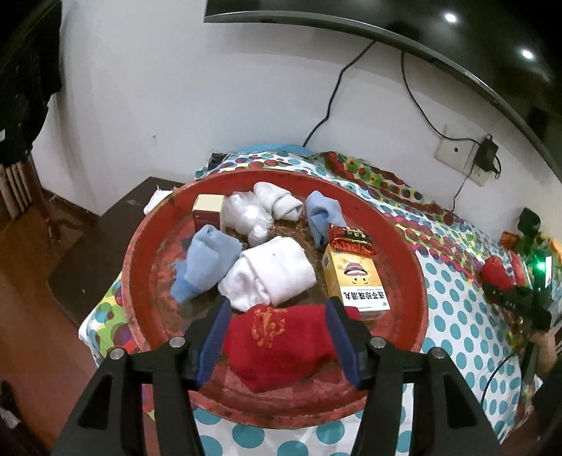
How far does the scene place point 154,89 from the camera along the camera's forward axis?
0.41m

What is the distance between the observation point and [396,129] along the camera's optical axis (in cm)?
35.1

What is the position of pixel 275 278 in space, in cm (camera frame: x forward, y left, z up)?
(17.6, 0.1, -3.0)

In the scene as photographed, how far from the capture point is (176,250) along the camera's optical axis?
0.759ft

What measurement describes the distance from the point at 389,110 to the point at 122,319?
53.5 cm

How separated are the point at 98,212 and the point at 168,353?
4.329 ft

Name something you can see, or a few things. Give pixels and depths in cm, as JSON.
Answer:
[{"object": "red foil packet", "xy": [351, 239], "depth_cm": 21.6}, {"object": "red tray", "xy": [420, 291], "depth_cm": 19.2}, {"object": "red sock", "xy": [281, 346], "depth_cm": 12.6}, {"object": "rolled white sock", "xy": [270, 275], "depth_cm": 17.5}]

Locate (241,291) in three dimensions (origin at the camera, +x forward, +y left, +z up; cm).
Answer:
(18.1, 3.1, -4.2)

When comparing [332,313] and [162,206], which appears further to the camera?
[162,206]

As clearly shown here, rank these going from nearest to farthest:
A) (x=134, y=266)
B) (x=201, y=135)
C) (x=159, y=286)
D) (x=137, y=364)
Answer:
(x=137, y=364) < (x=134, y=266) < (x=159, y=286) < (x=201, y=135)

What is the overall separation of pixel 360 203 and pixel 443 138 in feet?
0.93

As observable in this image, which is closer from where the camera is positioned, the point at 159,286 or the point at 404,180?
the point at 159,286

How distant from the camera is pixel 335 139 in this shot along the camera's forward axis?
0.41 meters

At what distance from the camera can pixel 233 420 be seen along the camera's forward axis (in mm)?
97

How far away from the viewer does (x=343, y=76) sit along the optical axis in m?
0.32

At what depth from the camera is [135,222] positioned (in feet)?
1.49

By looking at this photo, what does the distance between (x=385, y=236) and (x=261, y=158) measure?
0.844ft

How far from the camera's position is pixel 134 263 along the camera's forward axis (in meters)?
0.17
